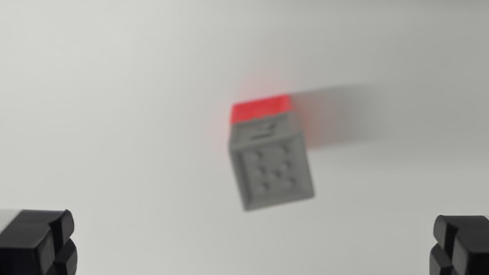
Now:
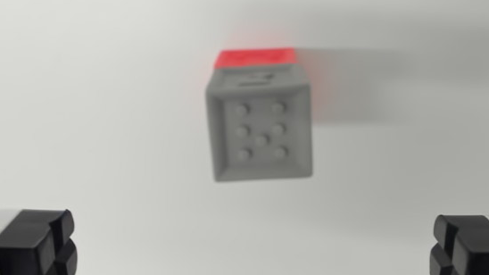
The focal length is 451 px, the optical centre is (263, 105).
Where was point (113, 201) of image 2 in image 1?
[165, 235]
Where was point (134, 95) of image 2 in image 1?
[169, 150]
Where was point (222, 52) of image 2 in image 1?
[234, 106]
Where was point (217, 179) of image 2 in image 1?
[245, 209]
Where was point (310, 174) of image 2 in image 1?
[314, 195]
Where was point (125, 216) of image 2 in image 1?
[176, 246]
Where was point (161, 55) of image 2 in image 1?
[186, 116]
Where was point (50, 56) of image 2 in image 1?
[101, 130]
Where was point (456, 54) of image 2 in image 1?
[417, 78]
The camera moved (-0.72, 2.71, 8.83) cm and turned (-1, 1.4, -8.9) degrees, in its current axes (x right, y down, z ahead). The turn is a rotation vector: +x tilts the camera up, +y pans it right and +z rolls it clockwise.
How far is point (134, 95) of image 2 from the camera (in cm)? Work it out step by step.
Match in image 1: (169, 150)
Lens distortion: small
Corrected for the turn = (169, 150) rotated by (1, -1.4, 8.9) degrees = (152, 126)
Parallax in y = 126 - 95 = 31 px
Pixels from centre = 126 - 105 = 21 px
Depth = (focal length * move down - pixels from centre * move ahead) / parallax = (451 * 2.71 - 21 * 8.83) / 31 = (1222.21 - 185.43) / 31 = 1036.78 / 31 = 33.4 cm
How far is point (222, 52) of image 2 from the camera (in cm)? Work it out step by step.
Match in image 1: (234, 106)
Lens distortion: small
Corrected for the turn = (234, 106) rotated by (1, -1.4, 8.9) degrees = (224, 93)
Parallax in y = 93 - 52 = 41 px
Pixels from centre = 93 - 105 = -12 px
Depth = (focal length * move down - pixels from centre * move ahead) / parallax = (451 * 2.71 - (-12) * 8.83) / 41 = (1222.21 - (-105.96)) / 41 = 1328.17 / 41 = 32.4 cm
